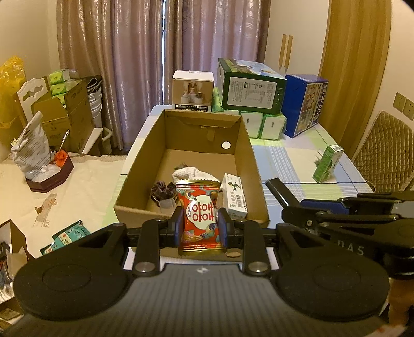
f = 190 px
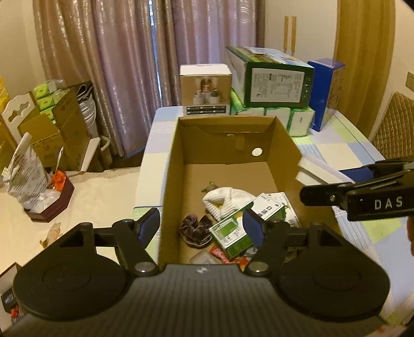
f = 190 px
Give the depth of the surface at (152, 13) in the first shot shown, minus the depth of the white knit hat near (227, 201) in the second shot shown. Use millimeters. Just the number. 814
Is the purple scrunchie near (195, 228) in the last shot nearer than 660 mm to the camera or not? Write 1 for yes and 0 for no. 1
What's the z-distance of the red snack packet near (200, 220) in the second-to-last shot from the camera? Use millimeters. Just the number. 149
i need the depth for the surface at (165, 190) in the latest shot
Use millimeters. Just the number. 241
